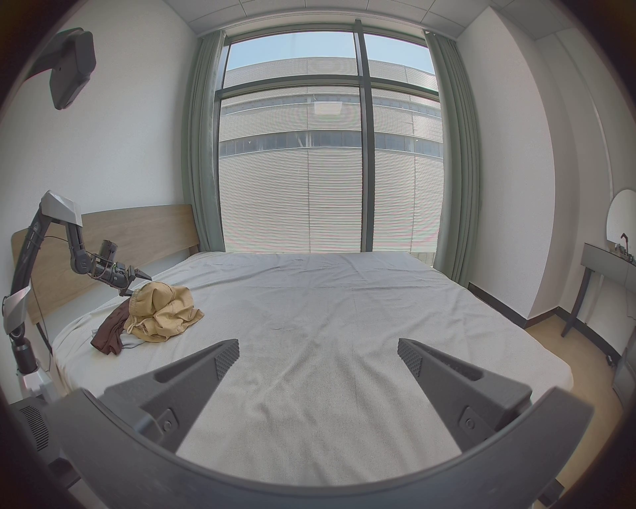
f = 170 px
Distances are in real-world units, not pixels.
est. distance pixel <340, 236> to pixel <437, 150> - 1.29 m
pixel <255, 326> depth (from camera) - 0.55 m
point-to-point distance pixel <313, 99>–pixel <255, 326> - 1.88 m
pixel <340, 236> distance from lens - 1.59 m
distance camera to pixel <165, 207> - 1.06 m
